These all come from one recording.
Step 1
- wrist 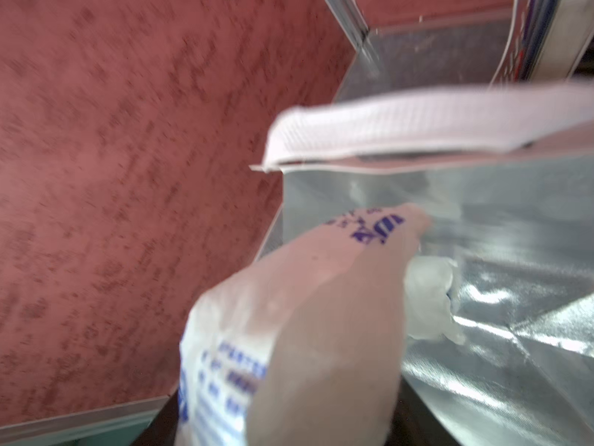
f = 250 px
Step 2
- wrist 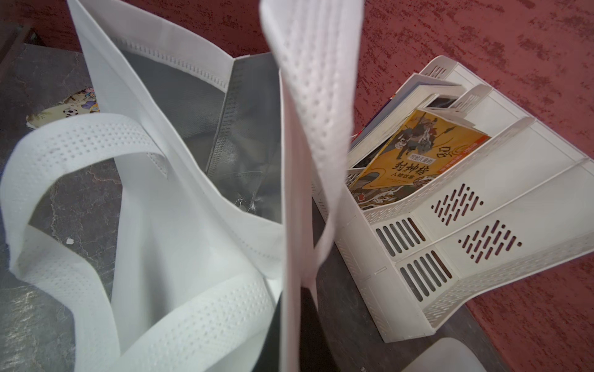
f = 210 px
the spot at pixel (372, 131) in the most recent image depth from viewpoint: 39 cm
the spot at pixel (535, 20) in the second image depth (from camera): 33 cm
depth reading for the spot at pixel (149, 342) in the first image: 58 cm
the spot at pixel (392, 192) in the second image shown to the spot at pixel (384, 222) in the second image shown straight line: 8 cm
